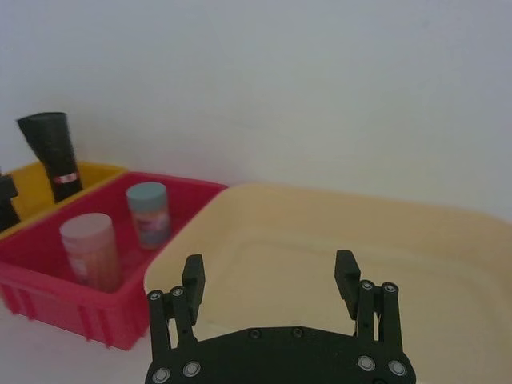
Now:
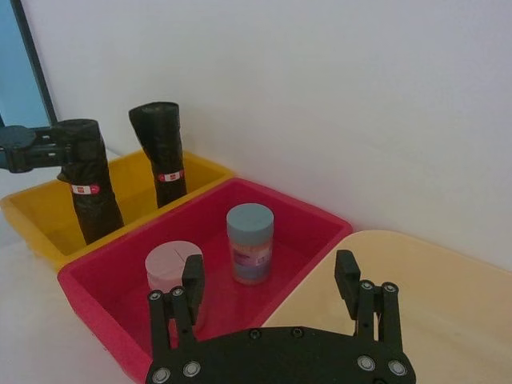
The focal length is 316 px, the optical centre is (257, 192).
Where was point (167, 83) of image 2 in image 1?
[48, 99]
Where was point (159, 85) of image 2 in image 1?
[39, 101]
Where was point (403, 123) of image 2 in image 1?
[245, 104]
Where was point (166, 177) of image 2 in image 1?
[62, 178]
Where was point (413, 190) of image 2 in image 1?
[261, 150]
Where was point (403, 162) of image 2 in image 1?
[251, 131]
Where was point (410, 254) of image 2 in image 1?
[269, 195]
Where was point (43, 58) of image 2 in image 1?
out of view
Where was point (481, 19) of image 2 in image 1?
[271, 33]
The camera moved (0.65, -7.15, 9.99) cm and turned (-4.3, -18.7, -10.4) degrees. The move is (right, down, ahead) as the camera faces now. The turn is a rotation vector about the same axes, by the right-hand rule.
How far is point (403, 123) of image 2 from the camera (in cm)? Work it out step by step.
Match in image 1: (245, 104)
Lens distortion: small
Without the rotation = (245, 104) rotated by (4.3, 18.7, 10.4) degrees = (371, 82)
Parallax in y = 82 - 123 = -41 px
Pixels from centre = 82 - 192 = -110 px
Depth = (focal length · move down - pixels from centre · move ahead) / parallax = (316 · (-7.15) - (-110) · 9.99) / (-41) = (-2259.4 - (-1098.9)) / (-41) = -1160.5 / (-41) = 28.3 cm
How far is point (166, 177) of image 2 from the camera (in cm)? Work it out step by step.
Match in image 1: (62, 178)
Lens distortion: small
Without the rotation = (62, 178) rotated by (4.3, 18.7, 10.4) degrees = (189, 135)
Parallax in y = 135 - 177 = -42 px
Pixels from centre = 135 - 192 = -57 px
Depth = (focal length · move down - pixels from centre · move ahead) / parallax = (316 · (-7.15) - (-57) · 9.99) / (-42) = (-2259.4 - (-569.43)) / (-42) = -1689.97 / (-42) = 40.2 cm
